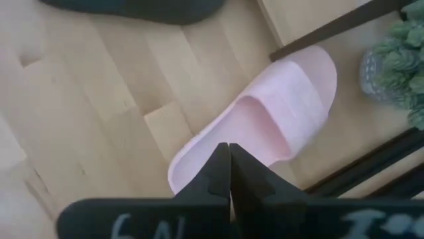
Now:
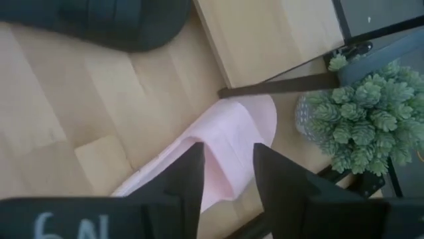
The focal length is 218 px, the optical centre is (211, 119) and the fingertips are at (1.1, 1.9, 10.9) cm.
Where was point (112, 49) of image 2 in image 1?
[167, 24]
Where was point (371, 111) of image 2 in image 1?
out of view
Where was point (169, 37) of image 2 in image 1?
[218, 5]
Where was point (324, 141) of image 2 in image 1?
[399, 95]
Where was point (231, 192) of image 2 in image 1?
[289, 151]
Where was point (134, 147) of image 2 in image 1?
[192, 112]
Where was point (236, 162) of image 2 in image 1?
[292, 120]
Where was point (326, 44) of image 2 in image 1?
out of view
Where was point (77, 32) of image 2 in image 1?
[137, 12]
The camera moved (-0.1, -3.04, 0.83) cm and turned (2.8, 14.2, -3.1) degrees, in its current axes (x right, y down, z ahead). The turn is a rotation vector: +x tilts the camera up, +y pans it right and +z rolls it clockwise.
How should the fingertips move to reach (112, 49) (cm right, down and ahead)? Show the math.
Match in image 1: (167, 24)
Lens distortion: small
With the camera's turn undone = (167, 24) rotated by (-2.8, -14.2, 3.1) degrees = (114, 25)
Shift in y = 25 - 49 = -24 px
Pixels from centre = 25 - 119 = -94 px
Depth = (focal length × move down - pixels from centre × move ahead) / shift = (218 × (-3.04) - (-94) × 0.83) / (-24) = (-662.72 - (-78.02)) / (-24) = -584.7 / (-24) = 24.4 cm
Right of the camera = (x - centre x) × depth / focal length = (112 - 211) × 24.4 / 218 = -11.1 cm
Down from the camera = (y - centre y) × depth / focal length = (49 - 119) × 24.4 / 218 = -7.8 cm
From the fingertips = (right, down, depth) - fingertips = (-11.1, -7.8, 24.4) - (1.1, 1.9, 10.9) = (-12.2, -9.7, 13.5) cm
Between the fingers? no
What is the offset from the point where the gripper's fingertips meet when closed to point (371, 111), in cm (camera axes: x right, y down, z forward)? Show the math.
Match in image 1: out of view, so can't triangulate
Depth by eye ≈ 22.1 cm
Right of the camera ≈ 16.4 cm
Down from the camera ≈ -0.8 cm
From the fingertips = (right, down, depth) - fingertips = (16.4, -0.8, 22.1) - (1.1, 1.9, 10.9) = (15.3, -2.7, 11.2) cm
Between the fingers? no
